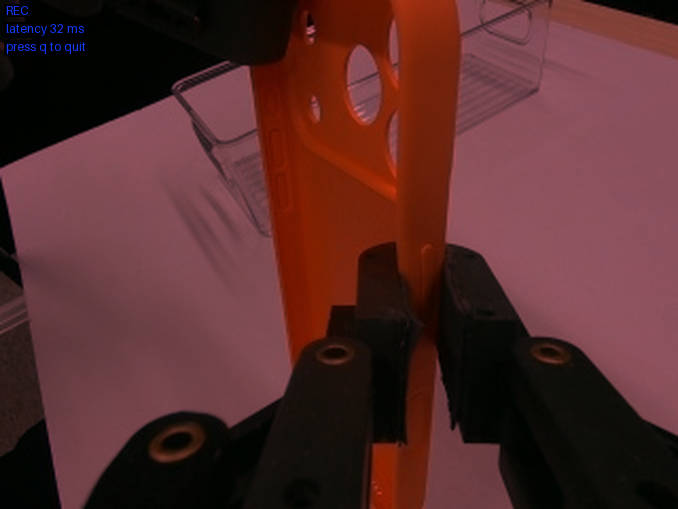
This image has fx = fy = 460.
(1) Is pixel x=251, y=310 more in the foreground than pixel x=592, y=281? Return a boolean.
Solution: False
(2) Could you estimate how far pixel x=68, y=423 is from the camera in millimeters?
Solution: 241 mm.
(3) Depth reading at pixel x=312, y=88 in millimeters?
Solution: 100 mm.
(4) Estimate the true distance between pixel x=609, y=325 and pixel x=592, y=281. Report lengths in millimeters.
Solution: 27 mm.
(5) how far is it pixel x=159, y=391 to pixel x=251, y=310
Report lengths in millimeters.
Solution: 61 mm.
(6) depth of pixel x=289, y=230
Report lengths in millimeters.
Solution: 146 mm.
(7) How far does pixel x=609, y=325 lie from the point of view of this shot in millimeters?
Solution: 212 mm.
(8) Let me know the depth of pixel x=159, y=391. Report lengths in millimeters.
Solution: 242 mm.
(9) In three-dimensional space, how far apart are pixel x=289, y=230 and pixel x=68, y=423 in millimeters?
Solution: 178 mm.
